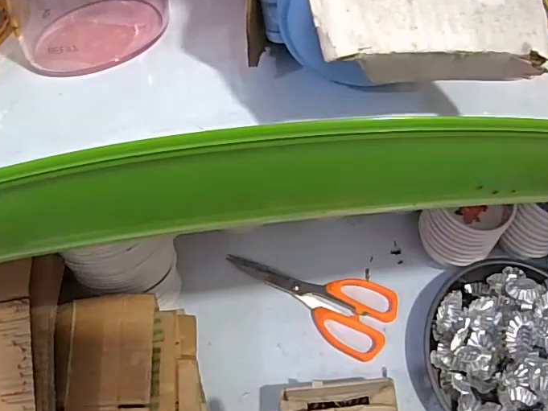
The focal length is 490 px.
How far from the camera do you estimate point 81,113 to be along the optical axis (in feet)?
0.535

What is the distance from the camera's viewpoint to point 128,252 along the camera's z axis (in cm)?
40.2

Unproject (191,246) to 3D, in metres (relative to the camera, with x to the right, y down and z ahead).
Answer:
(-0.090, 0.044, 0.534)

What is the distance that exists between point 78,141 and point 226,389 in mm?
360

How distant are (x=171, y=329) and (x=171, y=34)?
0.291 meters

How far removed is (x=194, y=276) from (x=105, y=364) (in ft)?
0.567

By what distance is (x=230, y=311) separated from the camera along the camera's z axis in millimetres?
497

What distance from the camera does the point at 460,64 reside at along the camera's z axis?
0.431ft

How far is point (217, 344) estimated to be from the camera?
0.478m

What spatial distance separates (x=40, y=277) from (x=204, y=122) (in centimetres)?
26.2

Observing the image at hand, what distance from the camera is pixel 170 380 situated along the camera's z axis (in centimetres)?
38.4

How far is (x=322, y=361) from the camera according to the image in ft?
1.548

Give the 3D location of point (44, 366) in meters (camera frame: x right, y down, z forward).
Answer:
(-0.175, 0.115, 0.329)

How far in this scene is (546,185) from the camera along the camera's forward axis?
19.4cm

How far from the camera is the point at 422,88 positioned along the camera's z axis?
17.8 cm

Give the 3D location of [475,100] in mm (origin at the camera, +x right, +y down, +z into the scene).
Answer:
(76, -43, 177)
